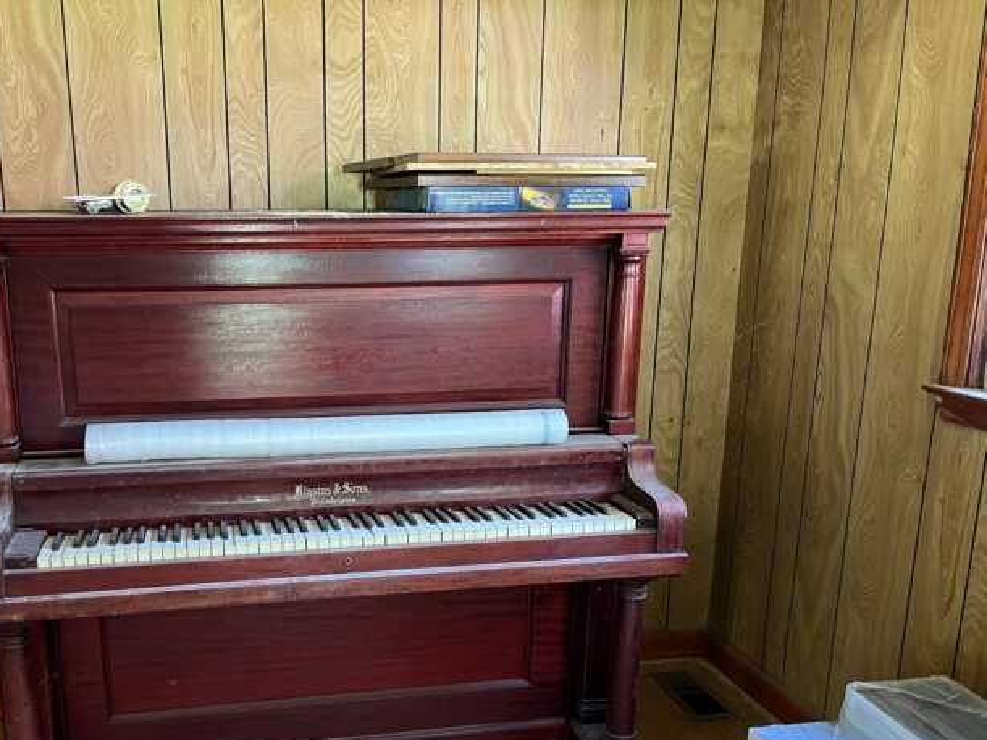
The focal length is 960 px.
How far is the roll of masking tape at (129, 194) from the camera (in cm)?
202.7
